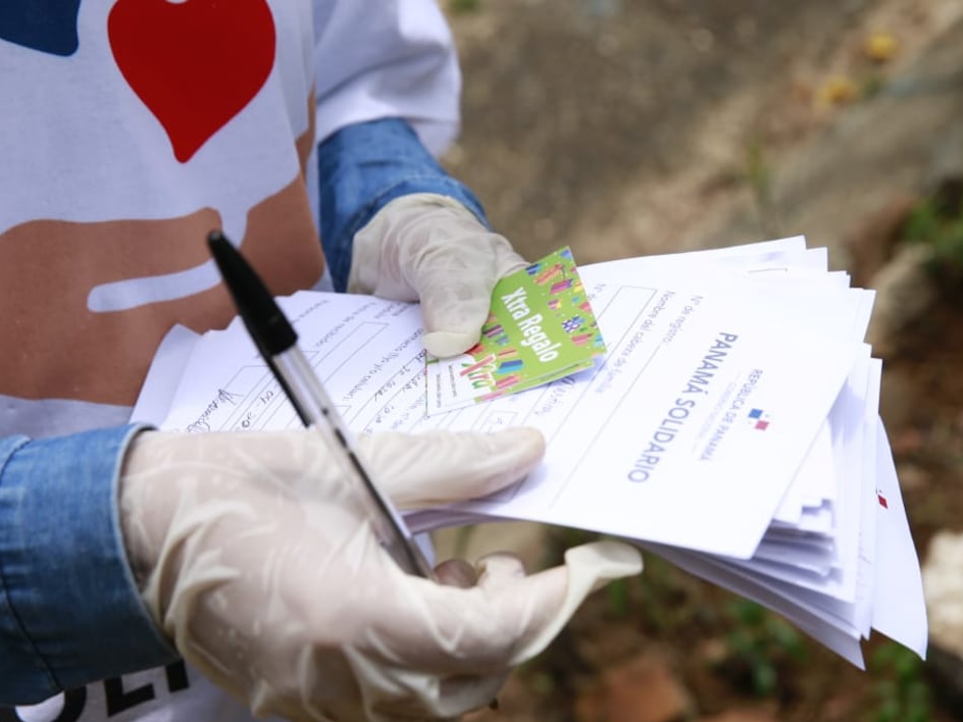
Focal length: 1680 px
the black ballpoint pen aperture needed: 1.1 centimeters
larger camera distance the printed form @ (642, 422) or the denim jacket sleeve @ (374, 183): the denim jacket sleeve
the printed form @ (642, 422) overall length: 24.8 centimeters
